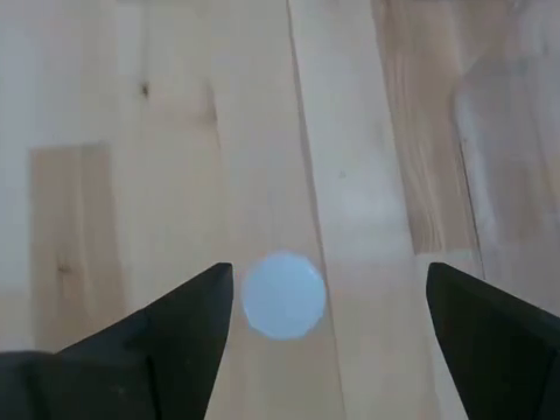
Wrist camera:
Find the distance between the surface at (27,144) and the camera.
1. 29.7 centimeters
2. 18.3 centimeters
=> 2. 18.3 centimeters
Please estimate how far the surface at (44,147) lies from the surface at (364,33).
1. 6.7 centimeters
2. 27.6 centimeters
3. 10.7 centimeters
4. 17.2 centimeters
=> 4. 17.2 centimeters
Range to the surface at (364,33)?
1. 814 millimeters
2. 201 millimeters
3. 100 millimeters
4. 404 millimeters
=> 2. 201 millimeters
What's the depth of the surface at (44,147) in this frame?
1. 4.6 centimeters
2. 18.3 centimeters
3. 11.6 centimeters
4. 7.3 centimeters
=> 2. 18.3 centimeters
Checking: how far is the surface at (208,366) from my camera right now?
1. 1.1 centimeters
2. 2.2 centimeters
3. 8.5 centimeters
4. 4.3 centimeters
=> 3. 8.5 centimeters
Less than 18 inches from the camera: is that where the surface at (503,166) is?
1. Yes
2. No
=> 1. Yes
